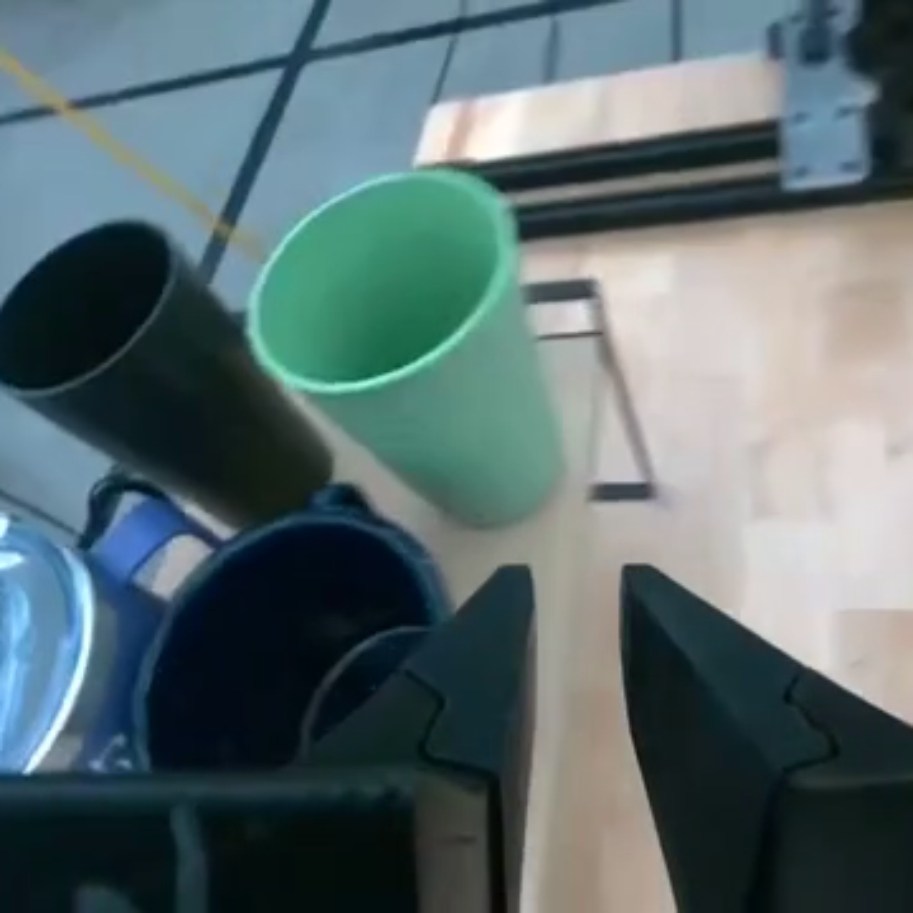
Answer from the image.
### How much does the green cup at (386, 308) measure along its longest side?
114 mm

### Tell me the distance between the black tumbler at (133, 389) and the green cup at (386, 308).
88 mm

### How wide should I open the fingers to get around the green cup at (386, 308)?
74 mm

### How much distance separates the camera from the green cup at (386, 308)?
291 mm

